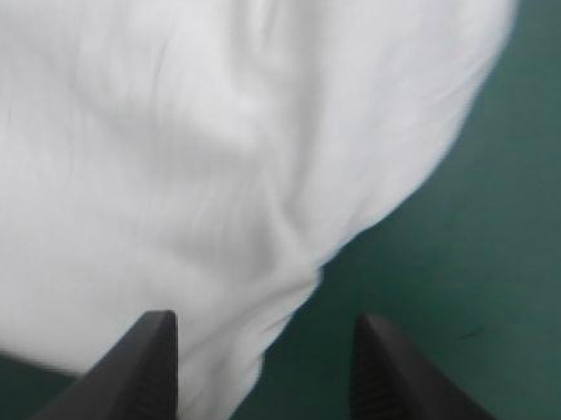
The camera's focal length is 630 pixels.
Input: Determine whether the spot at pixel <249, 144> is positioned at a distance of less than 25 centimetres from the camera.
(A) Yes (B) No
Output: (A)
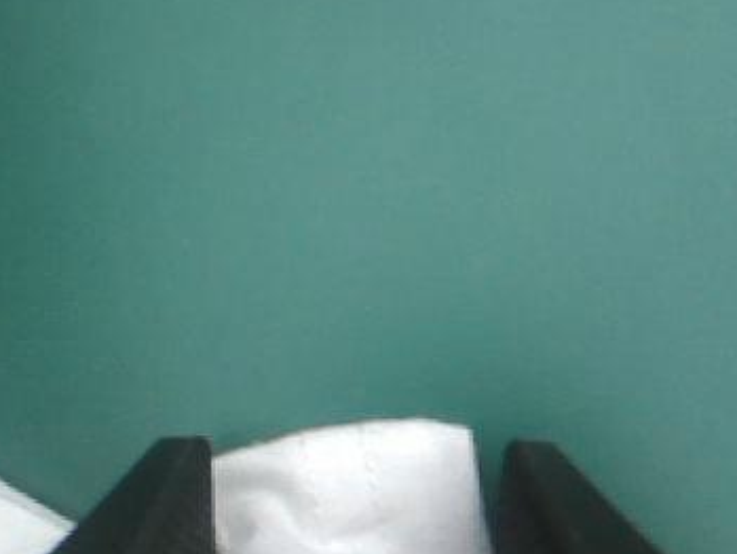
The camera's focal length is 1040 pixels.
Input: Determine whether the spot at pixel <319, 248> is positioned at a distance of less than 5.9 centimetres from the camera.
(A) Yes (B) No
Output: (B)
